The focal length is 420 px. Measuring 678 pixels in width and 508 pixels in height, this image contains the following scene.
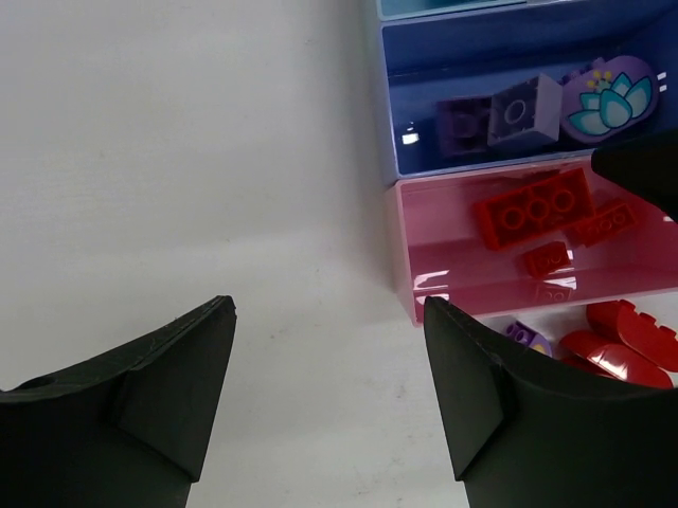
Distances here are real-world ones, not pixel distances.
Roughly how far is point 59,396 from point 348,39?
26.1 cm

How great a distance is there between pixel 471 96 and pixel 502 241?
9.4cm

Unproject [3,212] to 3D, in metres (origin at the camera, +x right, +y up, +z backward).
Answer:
(-0.226, 0.032, -0.273)

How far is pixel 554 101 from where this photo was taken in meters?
0.217

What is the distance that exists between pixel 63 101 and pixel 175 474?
0.268m

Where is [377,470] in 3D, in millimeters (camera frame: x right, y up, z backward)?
(25, -149, -292)

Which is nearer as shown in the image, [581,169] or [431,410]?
[581,169]

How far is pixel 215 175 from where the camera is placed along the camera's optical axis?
0.889 ft

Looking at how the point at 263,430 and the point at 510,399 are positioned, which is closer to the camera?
the point at 510,399

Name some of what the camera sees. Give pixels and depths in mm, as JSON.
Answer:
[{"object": "pink tray", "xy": [445, 254], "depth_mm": 272}]

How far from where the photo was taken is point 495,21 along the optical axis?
0.666ft

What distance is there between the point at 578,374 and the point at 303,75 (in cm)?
24.4

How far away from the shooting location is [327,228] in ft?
0.901

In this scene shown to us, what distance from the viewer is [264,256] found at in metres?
0.277

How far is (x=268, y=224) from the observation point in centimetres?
27.4

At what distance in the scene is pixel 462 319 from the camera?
115 millimetres

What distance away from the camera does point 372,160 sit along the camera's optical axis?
27.0cm

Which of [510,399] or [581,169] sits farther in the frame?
[581,169]
